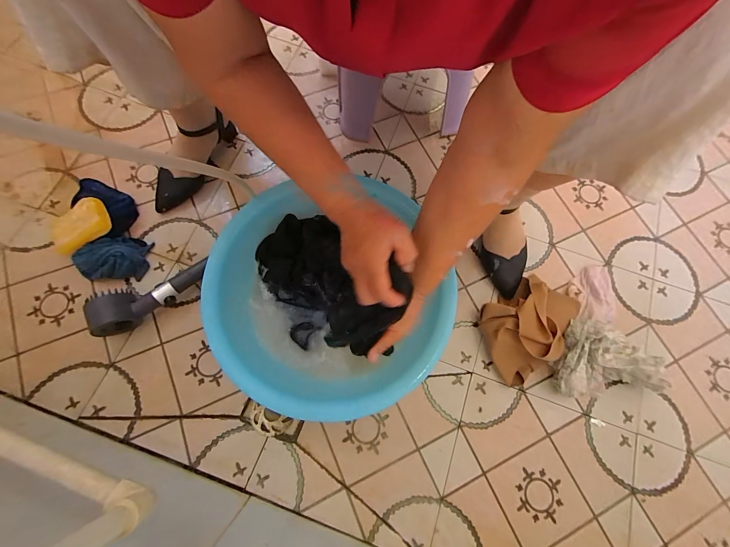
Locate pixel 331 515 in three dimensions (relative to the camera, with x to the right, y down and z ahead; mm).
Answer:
(-52, 374, 477)

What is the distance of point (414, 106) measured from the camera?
0.729m

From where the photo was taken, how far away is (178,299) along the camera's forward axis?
0.557 metres

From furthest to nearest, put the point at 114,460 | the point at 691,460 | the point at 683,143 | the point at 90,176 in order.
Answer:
the point at 90,176 → the point at 691,460 → the point at 114,460 → the point at 683,143

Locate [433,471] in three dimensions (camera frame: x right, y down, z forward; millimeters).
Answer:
(111, 323, 505)

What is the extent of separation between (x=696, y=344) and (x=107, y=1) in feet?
3.306

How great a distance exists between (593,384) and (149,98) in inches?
31.40

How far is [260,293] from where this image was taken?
552 mm

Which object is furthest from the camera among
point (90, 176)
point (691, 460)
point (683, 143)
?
point (90, 176)

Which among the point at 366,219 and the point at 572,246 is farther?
the point at 572,246

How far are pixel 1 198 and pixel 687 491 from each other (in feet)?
4.350

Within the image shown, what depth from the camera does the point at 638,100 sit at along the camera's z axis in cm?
26.1

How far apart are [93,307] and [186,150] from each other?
30.8cm

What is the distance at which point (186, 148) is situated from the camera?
1.852 ft

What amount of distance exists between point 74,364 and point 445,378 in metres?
0.630

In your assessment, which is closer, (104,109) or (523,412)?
(523,412)

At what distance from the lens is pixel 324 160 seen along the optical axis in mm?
348

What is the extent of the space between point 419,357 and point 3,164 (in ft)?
2.902

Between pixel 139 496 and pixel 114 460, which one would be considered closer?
pixel 139 496

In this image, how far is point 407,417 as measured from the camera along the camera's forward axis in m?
0.532

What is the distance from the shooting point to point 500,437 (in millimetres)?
524

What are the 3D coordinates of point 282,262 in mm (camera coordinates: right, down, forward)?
(-143, -19, 534)

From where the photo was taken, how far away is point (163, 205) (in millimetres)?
605
